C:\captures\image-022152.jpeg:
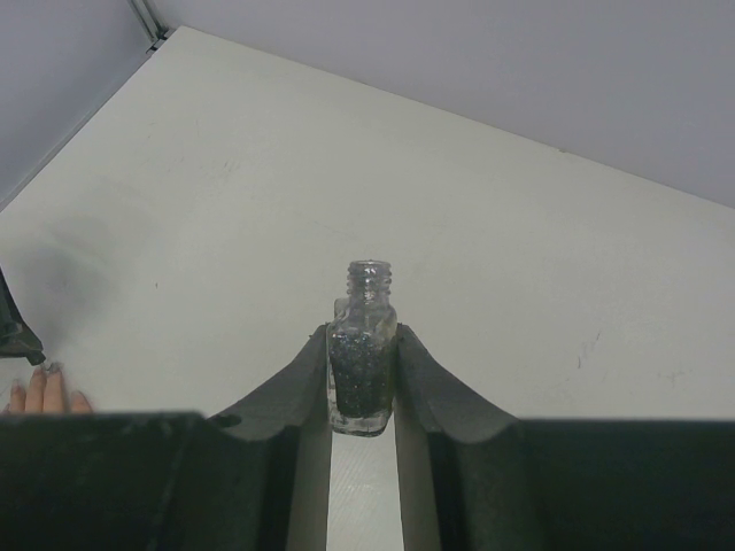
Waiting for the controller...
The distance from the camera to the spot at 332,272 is 0.577 m.
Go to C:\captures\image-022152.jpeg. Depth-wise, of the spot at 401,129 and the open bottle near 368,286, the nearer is the open bottle near 368,286.
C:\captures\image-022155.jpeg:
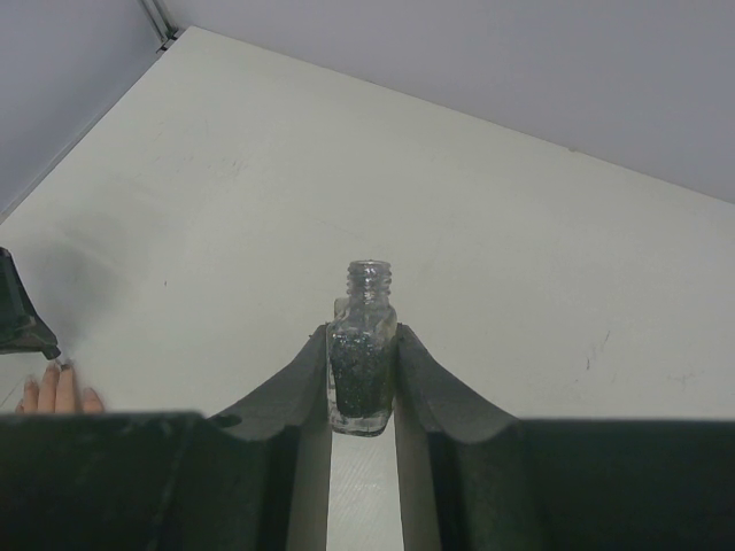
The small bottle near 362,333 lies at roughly 0.115 m from the camera.
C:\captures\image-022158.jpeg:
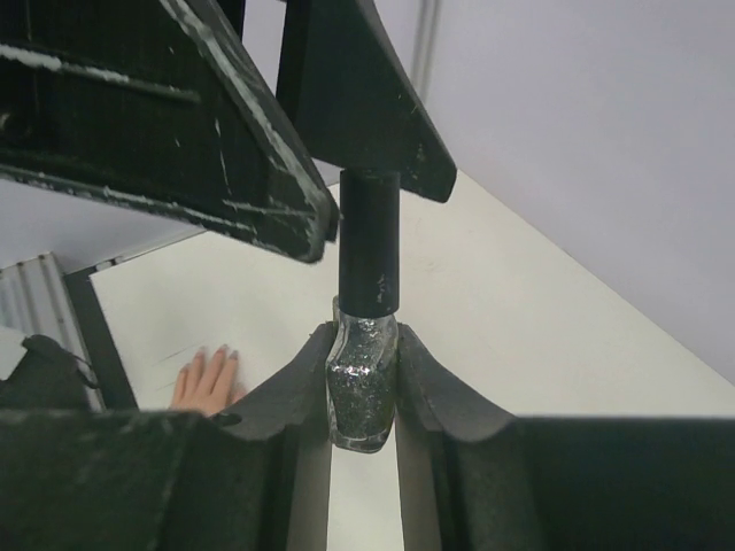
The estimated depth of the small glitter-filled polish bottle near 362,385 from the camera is 0.108 m.
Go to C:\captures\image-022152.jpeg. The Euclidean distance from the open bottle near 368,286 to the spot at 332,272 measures 0.454 m.
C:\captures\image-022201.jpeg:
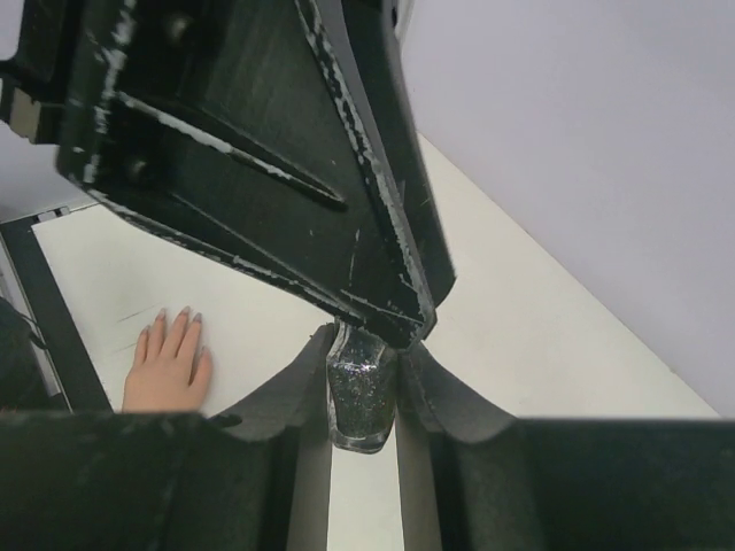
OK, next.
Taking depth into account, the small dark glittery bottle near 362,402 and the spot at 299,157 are 0.059 m apart.
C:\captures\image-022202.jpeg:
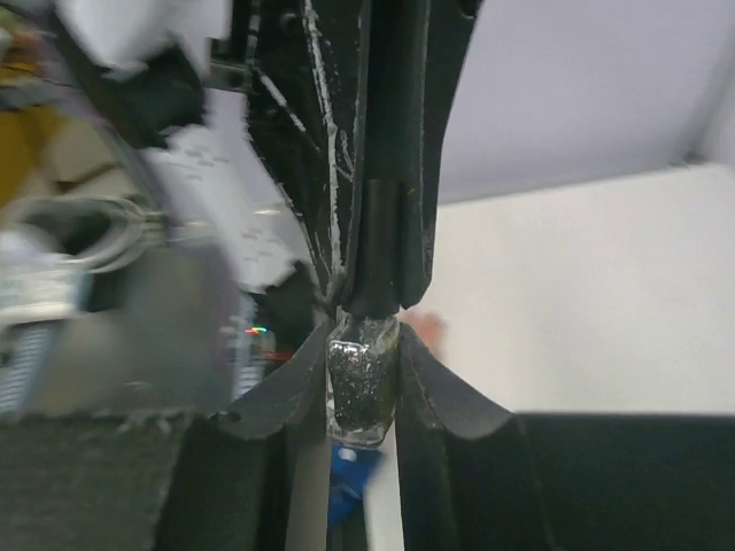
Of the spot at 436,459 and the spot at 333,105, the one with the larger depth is the spot at 333,105.
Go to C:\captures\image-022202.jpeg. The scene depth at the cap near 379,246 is 0.114 m.
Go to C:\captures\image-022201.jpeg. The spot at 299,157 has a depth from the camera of 0.098 m.
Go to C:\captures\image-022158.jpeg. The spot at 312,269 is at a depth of 0.729 m.
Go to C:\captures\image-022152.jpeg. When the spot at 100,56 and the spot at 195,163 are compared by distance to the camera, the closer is the spot at 195,163.
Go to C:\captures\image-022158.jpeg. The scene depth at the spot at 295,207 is 0.085 m.
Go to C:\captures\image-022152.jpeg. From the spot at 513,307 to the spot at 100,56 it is 0.804 m.
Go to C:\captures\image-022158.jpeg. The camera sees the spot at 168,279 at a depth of 0.697 m.
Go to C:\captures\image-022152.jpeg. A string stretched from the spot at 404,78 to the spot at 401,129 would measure 0.075 m.
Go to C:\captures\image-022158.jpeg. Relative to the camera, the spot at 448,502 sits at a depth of 0.058 m.
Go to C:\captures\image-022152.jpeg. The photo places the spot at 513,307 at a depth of 0.544 m.
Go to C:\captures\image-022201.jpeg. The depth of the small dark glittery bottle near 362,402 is 0.110 m.
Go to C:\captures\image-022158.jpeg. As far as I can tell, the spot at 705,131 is 0.546 m from the camera.
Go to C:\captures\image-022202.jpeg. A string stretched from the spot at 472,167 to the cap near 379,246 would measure 0.790 m.
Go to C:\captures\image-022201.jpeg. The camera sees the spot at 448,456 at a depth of 0.048 m.
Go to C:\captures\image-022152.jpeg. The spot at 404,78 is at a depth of 0.667 m.
